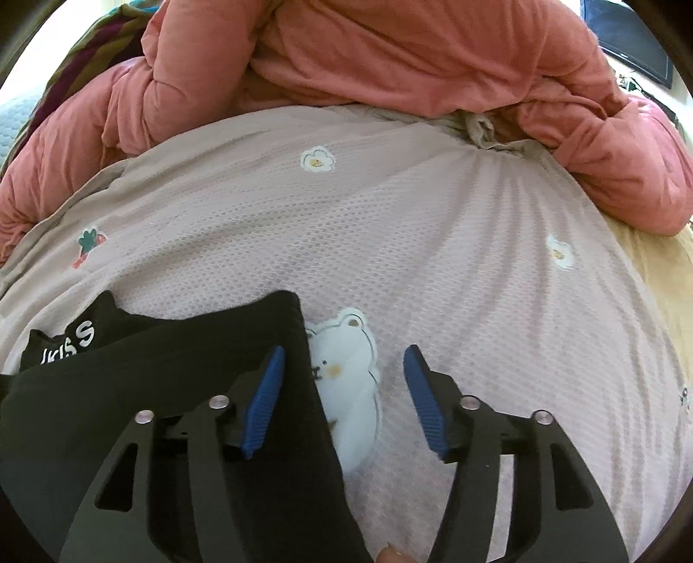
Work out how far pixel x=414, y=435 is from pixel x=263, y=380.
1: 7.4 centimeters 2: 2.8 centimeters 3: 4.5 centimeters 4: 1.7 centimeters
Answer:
1
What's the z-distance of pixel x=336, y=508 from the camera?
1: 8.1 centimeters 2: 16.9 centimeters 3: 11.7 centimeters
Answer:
1
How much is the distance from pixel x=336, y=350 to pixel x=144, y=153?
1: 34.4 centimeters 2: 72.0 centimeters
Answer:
1
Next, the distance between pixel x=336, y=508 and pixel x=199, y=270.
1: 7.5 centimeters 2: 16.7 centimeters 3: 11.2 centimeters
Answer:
2
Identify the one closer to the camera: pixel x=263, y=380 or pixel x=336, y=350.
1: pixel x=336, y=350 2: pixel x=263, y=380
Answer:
2
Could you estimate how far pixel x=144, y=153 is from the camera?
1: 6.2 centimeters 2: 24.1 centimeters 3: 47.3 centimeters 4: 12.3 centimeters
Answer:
2
